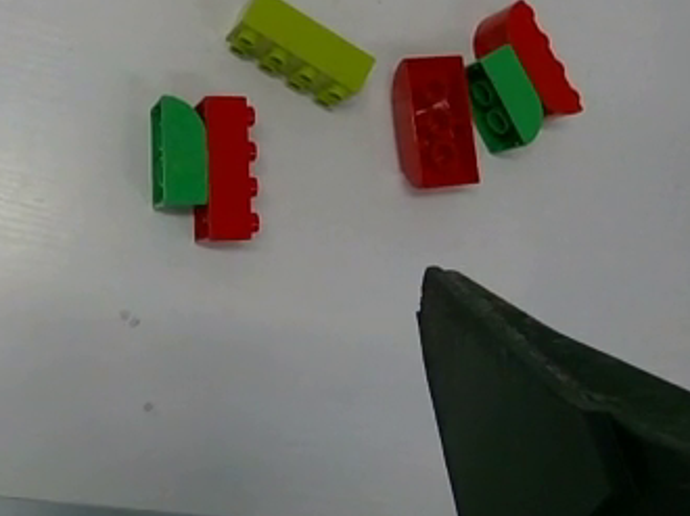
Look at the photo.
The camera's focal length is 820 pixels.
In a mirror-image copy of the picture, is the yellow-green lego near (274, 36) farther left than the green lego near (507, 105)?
no
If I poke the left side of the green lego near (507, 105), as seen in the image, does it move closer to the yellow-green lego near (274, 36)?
no
